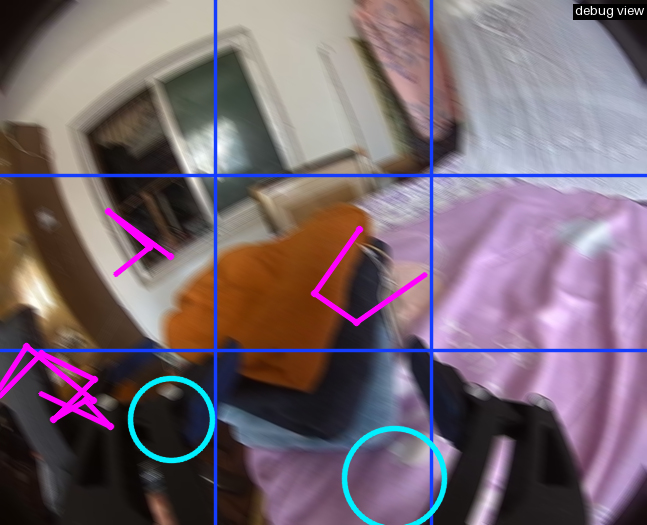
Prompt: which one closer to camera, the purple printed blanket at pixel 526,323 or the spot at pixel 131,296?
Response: purple printed blanket at pixel 526,323

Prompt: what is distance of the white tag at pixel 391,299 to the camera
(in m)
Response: 0.27

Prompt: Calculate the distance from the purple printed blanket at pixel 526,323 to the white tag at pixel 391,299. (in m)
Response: 0.17

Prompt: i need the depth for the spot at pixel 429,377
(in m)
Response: 0.08

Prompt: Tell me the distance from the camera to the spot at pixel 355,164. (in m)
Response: 1.29

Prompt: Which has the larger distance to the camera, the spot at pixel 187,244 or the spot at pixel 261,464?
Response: spot at pixel 187,244

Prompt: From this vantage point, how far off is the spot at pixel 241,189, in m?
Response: 1.35

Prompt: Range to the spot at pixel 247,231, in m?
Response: 1.36

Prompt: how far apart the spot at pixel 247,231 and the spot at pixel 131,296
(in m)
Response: 0.86

